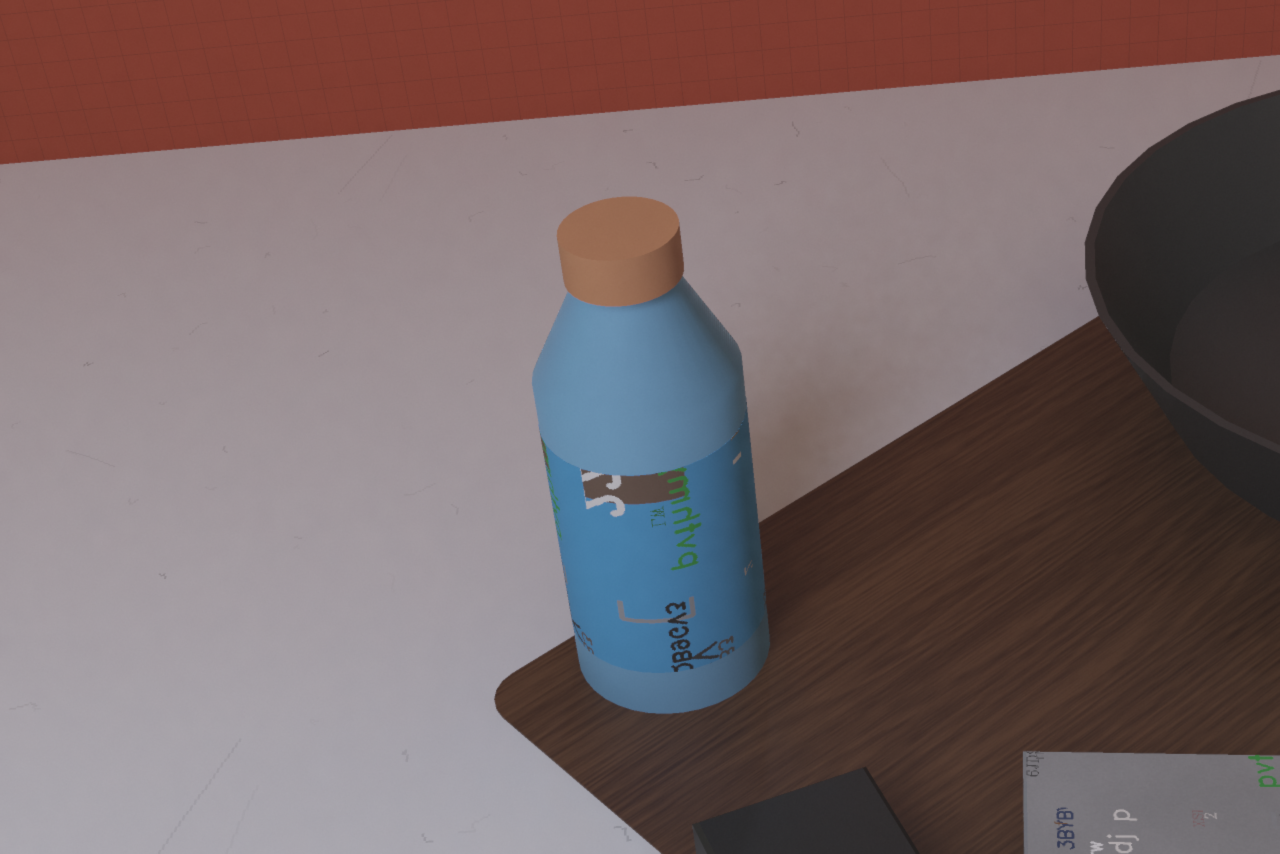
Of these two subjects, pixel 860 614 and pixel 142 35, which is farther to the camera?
pixel 142 35

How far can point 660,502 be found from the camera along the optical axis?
0.535m

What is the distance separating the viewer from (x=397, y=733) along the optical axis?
0.584 m

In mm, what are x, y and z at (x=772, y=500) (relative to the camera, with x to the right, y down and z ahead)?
(40, 22, 649)

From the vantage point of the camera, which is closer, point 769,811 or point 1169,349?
point 769,811

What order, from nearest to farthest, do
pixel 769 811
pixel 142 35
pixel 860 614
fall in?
pixel 769 811 → pixel 860 614 → pixel 142 35

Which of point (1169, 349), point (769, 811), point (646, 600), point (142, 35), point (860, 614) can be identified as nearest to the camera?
point (769, 811)

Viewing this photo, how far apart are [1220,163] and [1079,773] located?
11.28 inches

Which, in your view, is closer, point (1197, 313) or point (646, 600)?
point (646, 600)

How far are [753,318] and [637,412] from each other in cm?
21.6

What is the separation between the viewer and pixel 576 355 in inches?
20.66

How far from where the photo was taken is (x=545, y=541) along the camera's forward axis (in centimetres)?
64.5

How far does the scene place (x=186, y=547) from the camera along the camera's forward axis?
0.662m

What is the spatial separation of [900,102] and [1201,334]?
20.1 centimetres

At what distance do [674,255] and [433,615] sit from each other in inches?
6.27

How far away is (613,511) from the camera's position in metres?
0.539

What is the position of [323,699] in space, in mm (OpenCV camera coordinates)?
(-89, 76, 599)

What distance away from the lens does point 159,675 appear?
0.615 m

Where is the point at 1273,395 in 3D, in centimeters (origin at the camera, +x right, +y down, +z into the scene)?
(19.4, -1.0, 65.6)

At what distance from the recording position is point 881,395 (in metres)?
0.687

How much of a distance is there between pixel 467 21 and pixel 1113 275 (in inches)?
18.83

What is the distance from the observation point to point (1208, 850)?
1.577ft

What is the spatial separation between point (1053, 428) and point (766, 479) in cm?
9.0
